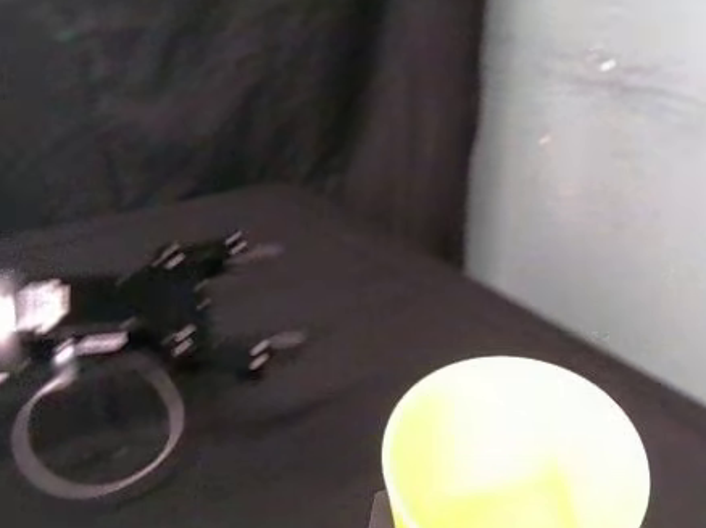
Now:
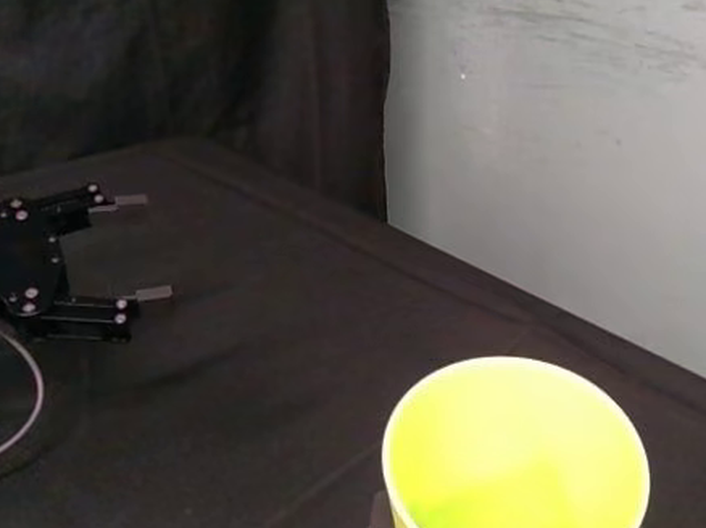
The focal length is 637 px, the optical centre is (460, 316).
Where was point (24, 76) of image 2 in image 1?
[151, 125]
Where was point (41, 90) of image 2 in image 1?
[162, 138]
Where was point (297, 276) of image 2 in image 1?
[394, 324]
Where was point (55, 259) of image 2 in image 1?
[204, 303]
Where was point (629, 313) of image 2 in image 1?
[700, 377]
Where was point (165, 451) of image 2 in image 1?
[282, 486]
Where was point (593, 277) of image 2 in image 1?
[666, 340]
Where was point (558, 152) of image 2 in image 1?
[637, 216]
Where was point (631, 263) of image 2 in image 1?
[705, 328]
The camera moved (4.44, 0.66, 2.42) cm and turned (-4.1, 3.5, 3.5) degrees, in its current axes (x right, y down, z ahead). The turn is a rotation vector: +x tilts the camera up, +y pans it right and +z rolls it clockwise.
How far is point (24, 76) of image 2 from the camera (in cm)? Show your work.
In image 1: (151, 125)
Lens distortion: small
Without the rotation = (151, 125) rotated by (4.1, -3.5, -3.5) degrees = (80, 89)
Parallax in x = 80 - 24 = 56 px
Pixels from centre = 80 - 460 = -380 px
Depth = (focal length × move right - pixels from centre × move ahead) / parallax = (637 × 4.44 - (-380) × 2.42) / 56 = (2828.28 - (-919.6)) / 56 = 3747.88 / 56 = 66.9 cm
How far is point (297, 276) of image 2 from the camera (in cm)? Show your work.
In image 1: (394, 324)
Lens distortion: small
Without the rotation = (394, 324) rotated by (4.1, -3.5, -3.5) degrees = (353, 284)
Parallax in x = 353 - 297 = 56 px
Pixels from centre = 353 - 460 = -107 px
Depth = (focal length × move right - pixels from centre × move ahead) / parallax = (637 × 4.44 - (-107) × 2.42) / 56 = (2828.28 - (-258.94)) / 56 = 3087.22 / 56 = 55.1 cm
